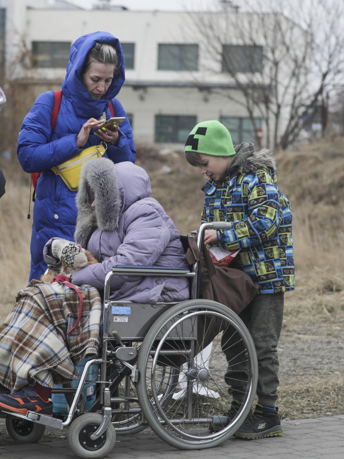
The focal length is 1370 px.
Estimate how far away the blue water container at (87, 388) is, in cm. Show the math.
Edge pixels: (86, 357), (86, 411)
True size: about 28.4 cm
Size in the image = 411 - 357 = 54 px
Distance = focal length * true size / size in the image = 1370 * 28.4 / 54 = 720.5 cm
